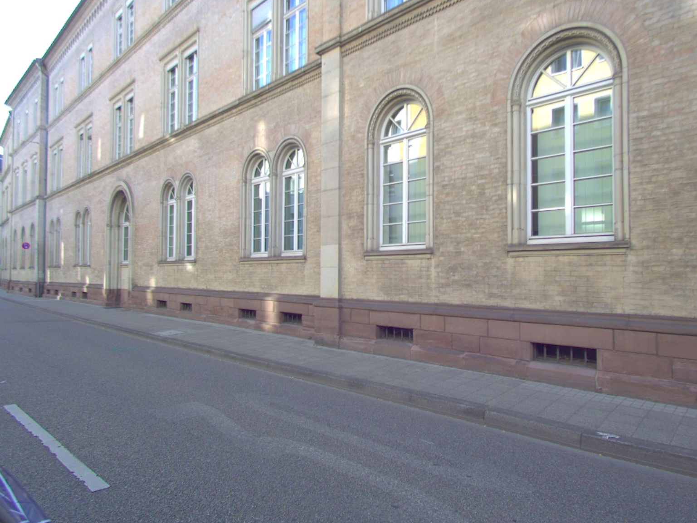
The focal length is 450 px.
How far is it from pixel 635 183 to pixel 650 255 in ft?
2.79

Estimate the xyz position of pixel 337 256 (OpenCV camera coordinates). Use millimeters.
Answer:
(-211, -96, 8860)

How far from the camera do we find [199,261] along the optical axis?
45.4 feet

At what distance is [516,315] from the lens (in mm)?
6227

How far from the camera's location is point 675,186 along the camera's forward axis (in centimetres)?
499

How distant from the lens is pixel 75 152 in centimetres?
2382

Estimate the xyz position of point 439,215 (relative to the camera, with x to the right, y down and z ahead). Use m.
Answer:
(1.47, -0.72, 7.28)

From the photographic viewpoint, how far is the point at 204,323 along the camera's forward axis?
43.0 ft

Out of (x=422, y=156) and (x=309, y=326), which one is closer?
(x=422, y=156)

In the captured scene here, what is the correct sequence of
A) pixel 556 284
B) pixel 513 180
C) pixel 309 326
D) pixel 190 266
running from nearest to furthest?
pixel 556 284 → pixel 513 180 → pixel 309 326 → pixel 190 266

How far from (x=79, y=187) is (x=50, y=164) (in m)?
6.66

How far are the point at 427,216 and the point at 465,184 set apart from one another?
1472mm

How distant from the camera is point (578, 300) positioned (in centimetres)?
572

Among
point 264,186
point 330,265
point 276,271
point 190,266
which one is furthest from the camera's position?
point 190,266

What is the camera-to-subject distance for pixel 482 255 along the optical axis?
6695 mm

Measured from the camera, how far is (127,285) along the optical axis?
63.4 feet

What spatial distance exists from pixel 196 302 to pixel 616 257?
11452mm

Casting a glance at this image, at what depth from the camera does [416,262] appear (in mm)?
7575

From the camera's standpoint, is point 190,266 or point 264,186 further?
point 190,266

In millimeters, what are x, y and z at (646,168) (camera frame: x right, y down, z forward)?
(3499, -1058, 5190)

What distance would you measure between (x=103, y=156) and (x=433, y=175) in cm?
1833

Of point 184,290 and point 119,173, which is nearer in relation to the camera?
point 184,290

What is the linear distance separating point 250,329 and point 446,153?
6747mm
